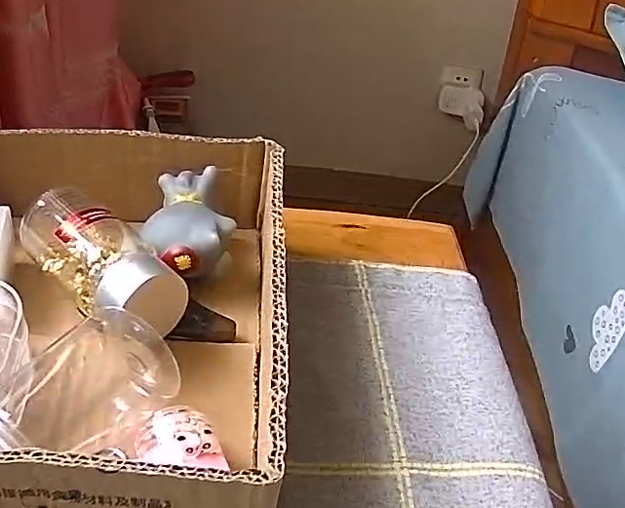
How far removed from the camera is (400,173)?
1.553m

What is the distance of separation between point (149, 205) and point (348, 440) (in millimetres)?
192

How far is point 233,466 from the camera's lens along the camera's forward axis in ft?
0.971

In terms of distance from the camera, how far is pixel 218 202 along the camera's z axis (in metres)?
0.410

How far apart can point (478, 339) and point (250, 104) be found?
109.8 cm

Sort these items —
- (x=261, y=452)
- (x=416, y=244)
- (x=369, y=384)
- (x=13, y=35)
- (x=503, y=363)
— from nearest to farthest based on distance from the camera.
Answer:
(x=261, y=452), (x=369, y=384), (x=503, y=363), (x=416, y=244), (x=13, y=35)

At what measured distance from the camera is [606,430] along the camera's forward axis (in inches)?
31.80

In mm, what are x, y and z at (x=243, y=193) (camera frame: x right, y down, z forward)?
(-41, -36, 436)

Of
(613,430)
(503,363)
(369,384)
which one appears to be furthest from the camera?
(613,430)

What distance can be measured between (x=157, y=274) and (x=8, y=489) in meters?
0.120

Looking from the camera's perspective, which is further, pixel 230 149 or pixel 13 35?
pixel 13 35

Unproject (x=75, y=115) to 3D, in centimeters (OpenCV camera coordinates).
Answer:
(-33.2, -20.7, 99.9)

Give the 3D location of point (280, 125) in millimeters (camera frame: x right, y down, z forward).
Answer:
(-60, -263, 1471)

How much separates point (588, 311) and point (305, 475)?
68.9cm

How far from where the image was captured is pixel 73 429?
29.5 cm

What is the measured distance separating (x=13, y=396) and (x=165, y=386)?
68 mm

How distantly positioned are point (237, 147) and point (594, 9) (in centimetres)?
98.6

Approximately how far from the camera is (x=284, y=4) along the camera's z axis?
4.342ft

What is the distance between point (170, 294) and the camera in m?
0.319

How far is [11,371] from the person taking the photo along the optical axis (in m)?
0.280

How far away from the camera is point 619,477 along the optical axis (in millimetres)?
758

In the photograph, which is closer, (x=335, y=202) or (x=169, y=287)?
(x=169, y=287)

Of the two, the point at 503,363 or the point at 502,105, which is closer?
the point at 503,363
